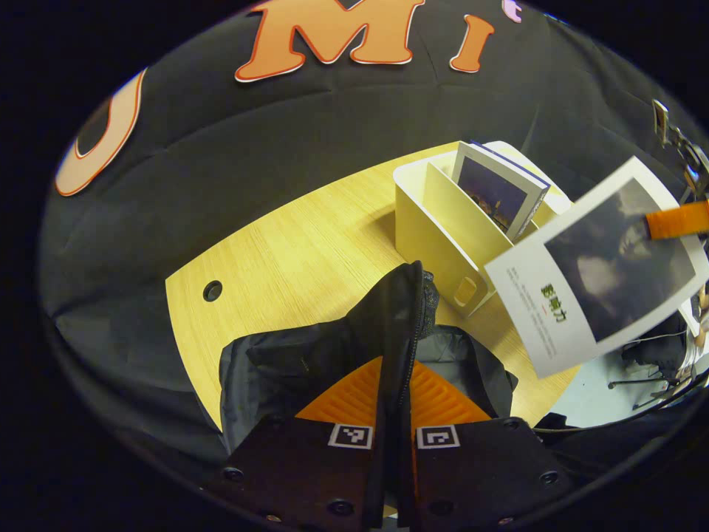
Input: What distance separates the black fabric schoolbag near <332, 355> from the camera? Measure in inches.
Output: The camera is 12.0 inches from the black fabric schoolbag near <332, 355>.
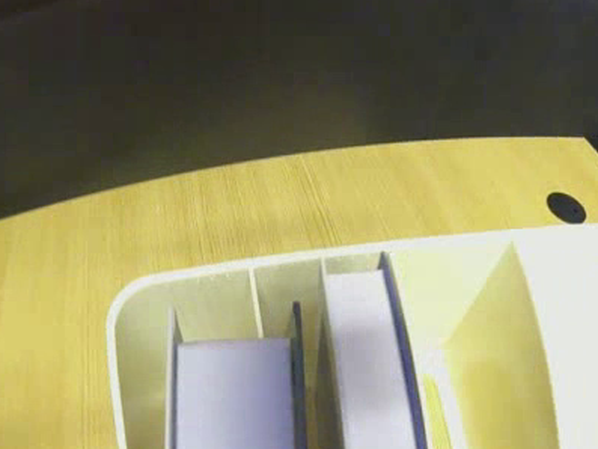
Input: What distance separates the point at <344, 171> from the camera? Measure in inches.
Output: The camera is 22.3 inches from the point at <344, 171>.
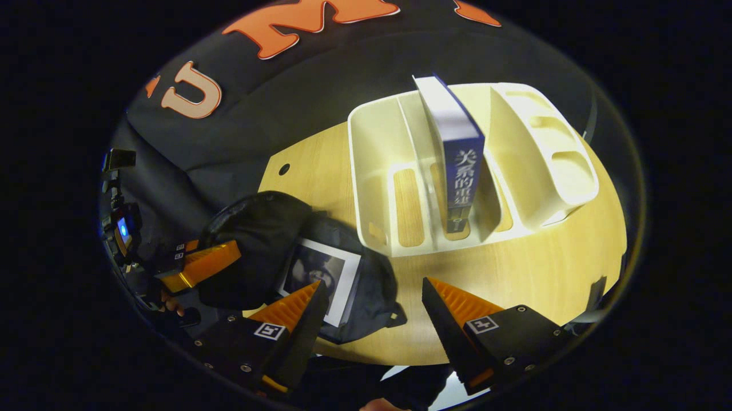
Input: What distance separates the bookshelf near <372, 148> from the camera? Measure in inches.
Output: The camera is 12.8 inches from the bookshelf near <372, 148>.
